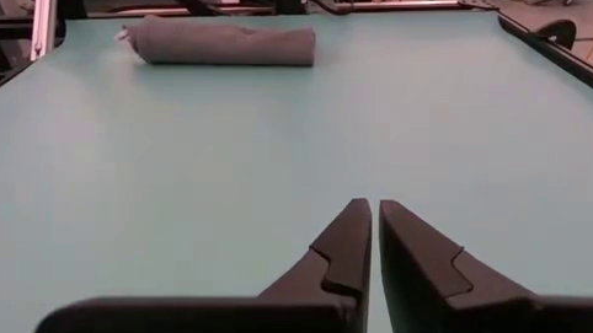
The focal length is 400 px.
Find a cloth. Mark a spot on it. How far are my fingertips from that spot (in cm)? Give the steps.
Where the fingertips would meet: at (371, 217), depth ≈ 10.9 cm
Cloth: at (171, 41), depth ≈ 56.0 cm
Ahead = object depth − fingertip depth = 56.0 − 10.9 = 45.1 cm
Right of the fingertips ≈ -23.8 cm
Down from the fingertips ≈ -17.1 cm
Straight-line distance = √(ahead² + right² + down²) = √(45.1² + (-23.8)² + (-17.1)²) = 53.8 cm
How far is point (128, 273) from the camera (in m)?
0.259
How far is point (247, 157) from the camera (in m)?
0.369
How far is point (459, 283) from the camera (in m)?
0.062
